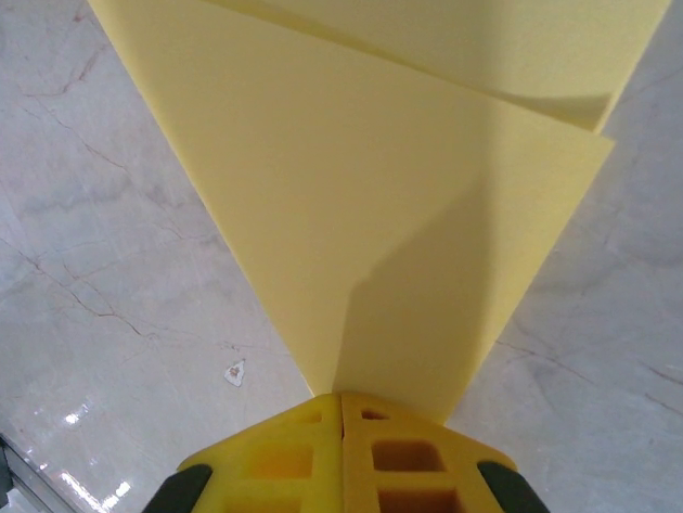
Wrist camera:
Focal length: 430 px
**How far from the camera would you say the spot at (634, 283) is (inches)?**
2.2

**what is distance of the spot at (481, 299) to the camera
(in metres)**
0.066

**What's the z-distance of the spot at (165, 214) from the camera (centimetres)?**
10.0

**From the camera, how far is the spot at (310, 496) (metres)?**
0.057

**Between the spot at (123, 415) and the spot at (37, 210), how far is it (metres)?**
0.077

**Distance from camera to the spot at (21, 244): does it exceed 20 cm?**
No

